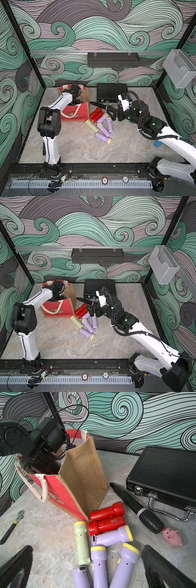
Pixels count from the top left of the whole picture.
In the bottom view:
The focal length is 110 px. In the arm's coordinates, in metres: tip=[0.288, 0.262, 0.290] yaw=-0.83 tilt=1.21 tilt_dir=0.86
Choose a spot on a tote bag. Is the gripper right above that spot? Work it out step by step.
Tote bag: pixel (77, 479)
Where the gripper would land: (114, 580)
Gap right in the picture ≈ -0.063 m
Gap up in the picture ≈ 0.231 m
Picture right, in the arm's axes = (cos(yaw), sin(yaw)) = (cos(-0.83), sin(-0.83)) = (0.675, -0.738)
Picture up, in the arm's axes = (-sin(yaw), cos(yaw)) = (0.738, 0.675)
Move = gap right * picture right + gap up * picture up = -0.063 * (0.675, -0.738) + 0.231 * (0.738, 0.675) = (0.128, 0.202) m
Goal = tip + move = (0.288, 0.262) + (0.128, 0.202) = (0.416, 0.464) m
Distance to move = sqrt(0.128^2 + 0.202^2) = 0.239 m
Lined up (within 0.02 m)? 0.239 >= 0.02, so no
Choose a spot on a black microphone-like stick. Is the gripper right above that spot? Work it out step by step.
Black microphone-like stick: pixel (136, 507)
Where the gripper would land: (114, 580)
Gap right in the picture ≈ 0.104 m
Gap up in the picture ≈ 0.176 m
Picture right, in the arm's axes = (cos(yaw), sin(yaw)) = (cos(-0.83), sin(-0.83)) = (0.675, -0.738)
Picture up, in the arm's axes = (-sin(yaw), cos(yaw)) = (0.738, 0.675)
Move = gap right * picture right + gap up * picture up = 0.104 * (0.675, -0.738) + 0.176 * (0.738, 0.675) = (0.200, 0.042) m
Goal = tip + move = (0.288, 0.262) + (0.200, 0.042) = (0.488, 0.304) m
Distance to move = sqrt(0.200^2 + 0.042^2) = 0.204 m
Lined up (within 0.02 m)? 0.204 >= 0.02, so no
